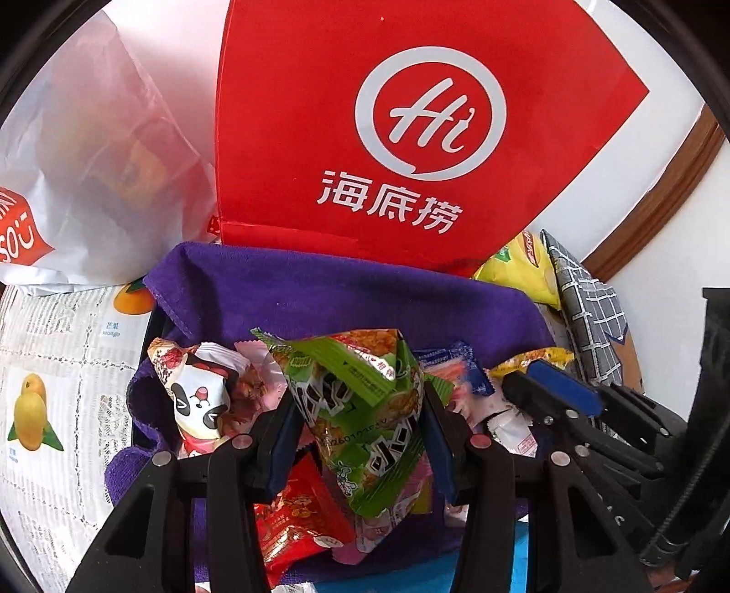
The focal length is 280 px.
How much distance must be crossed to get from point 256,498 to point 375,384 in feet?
0.17

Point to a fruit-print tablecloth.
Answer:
(55, 365)

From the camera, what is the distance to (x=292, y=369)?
9.3 cm

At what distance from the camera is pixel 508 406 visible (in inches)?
7.89

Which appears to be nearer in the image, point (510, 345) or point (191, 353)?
point (191, 353)

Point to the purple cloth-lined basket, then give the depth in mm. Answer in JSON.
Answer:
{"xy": [320, 291], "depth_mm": 213}

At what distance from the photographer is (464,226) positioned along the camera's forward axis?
187mm

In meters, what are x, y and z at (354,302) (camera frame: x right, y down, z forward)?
(-0.005, -0.011, 0.223)

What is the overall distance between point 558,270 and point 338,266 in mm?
305

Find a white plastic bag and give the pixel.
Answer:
(91, 159)

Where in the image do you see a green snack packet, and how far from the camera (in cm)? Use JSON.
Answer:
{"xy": [365, 388], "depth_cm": 8.5}

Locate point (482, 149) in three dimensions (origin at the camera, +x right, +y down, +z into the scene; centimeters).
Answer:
(7.1, -9.7, 13.1)

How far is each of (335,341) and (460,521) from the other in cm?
16.5

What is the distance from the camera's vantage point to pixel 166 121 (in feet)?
0.40

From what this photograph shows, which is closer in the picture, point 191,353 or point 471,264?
point 191,353

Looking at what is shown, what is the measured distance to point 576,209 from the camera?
13.46 inches

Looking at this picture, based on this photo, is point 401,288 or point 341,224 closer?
point 341,224

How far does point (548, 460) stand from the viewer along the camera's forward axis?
0.06 m

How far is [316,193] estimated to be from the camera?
15.9cm

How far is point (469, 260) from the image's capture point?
0.728 feet

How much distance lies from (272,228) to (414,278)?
0.12 m
